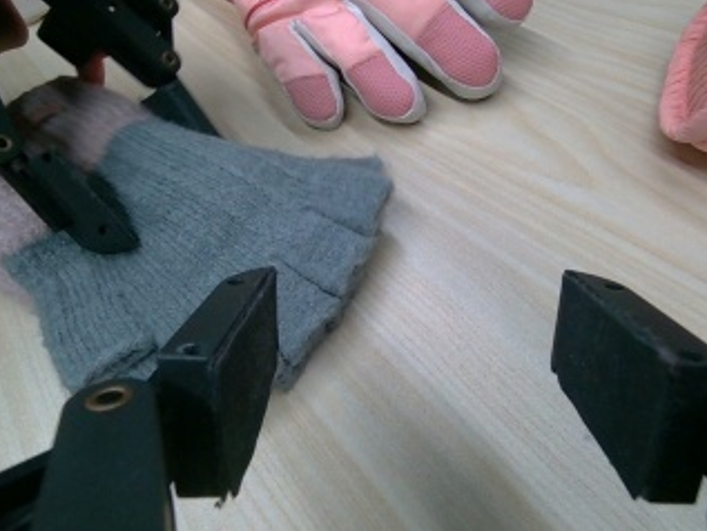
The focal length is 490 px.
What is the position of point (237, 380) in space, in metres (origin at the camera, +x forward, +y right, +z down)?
(0.074, -0.018, 0.017)

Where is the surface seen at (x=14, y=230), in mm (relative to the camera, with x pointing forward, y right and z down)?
(185, -127, -13)

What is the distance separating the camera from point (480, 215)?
0.592 ft

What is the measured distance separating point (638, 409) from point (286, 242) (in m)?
0.119

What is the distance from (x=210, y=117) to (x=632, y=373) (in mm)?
221

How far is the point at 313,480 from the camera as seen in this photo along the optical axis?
0.446ft

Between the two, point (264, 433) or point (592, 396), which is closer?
point (592, 396)

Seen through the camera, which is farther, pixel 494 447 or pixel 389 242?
pixel 389 242

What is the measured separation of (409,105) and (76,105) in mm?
132

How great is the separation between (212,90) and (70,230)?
11.7cm

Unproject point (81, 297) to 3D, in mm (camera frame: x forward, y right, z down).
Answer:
(170, -94, 11)

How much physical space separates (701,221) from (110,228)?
0.672ft

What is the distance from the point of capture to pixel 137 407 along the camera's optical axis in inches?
2.43

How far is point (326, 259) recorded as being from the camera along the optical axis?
0.164 metres

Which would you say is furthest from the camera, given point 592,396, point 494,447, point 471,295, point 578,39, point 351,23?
point 578,39

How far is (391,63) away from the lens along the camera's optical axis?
20.3cm

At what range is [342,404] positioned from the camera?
0.483ft

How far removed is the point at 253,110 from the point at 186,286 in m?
0.110

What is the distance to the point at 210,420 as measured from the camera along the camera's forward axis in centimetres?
6.6

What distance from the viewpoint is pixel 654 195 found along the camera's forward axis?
174 millimetres

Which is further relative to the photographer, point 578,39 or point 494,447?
point 578,39

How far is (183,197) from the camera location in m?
0.177

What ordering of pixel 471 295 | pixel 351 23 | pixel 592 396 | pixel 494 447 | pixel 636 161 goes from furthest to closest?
1. pixel 351 23
2. pixel 636 161
3. pixel 471 295
4. pixel 494 447
5. pixel 592 396
